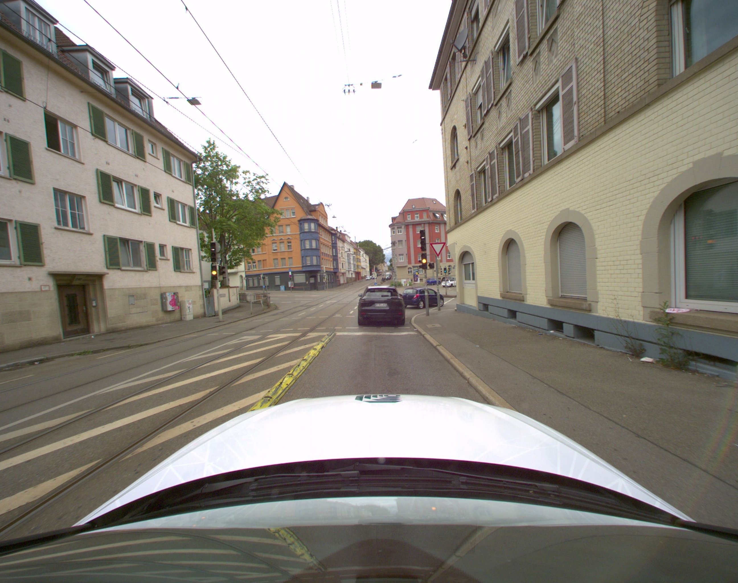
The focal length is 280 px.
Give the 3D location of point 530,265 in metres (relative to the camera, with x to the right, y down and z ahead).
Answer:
(4.40, -0.68, 7.75)

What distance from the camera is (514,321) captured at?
8.79 m

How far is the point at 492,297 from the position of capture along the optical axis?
10.4 meters

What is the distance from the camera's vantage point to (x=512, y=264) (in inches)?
362

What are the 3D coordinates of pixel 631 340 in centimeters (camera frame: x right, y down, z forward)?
(439, 85, 471)

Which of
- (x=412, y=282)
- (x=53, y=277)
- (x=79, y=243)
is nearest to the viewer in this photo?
(x=53, y=277)

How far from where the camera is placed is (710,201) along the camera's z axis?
3814 millimetres

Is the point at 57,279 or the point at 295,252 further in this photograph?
the point at 295,252

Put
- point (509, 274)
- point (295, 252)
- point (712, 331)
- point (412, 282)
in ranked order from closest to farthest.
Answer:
point (712, 331) < point (509, 274) < point (295, 252) < point (412, 282)

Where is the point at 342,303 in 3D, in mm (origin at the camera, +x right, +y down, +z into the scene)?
(-2746, 1168, 24188)

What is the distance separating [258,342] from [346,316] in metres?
6.48

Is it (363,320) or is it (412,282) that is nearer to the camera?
(363,320)

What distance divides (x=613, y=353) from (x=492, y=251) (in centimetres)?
585

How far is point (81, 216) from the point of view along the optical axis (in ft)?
39.1

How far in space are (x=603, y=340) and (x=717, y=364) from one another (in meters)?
1.71

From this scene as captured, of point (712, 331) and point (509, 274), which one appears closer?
point (712, 331)

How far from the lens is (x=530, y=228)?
760 cm

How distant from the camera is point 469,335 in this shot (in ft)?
25.7

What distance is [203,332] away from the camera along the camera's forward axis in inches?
461

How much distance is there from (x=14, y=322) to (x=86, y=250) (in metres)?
3.69

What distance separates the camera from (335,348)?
23.4 feet

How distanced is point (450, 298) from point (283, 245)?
4054 centimetres

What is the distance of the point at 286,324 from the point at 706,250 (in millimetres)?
12509
